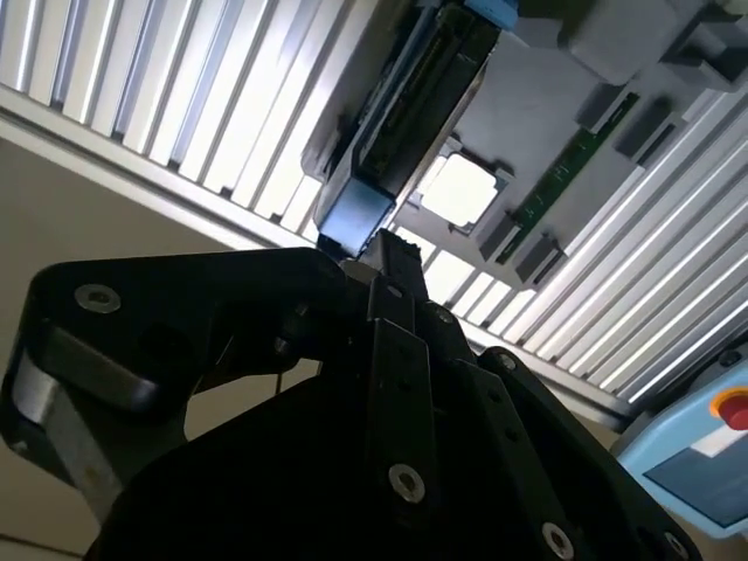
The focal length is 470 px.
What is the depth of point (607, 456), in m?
0.098
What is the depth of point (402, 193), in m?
0.177
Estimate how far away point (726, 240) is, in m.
0.353
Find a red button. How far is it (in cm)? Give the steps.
Location: (733, 409)
Edge pixels: (733, 396), (733, 428)
Size in pixels = 428 - 396 = 32 px
Real size ≈ 2.5 cm
Distance = focal length × real size / size in pixels = 470 × 2.5 / 32 = 36.7 cm
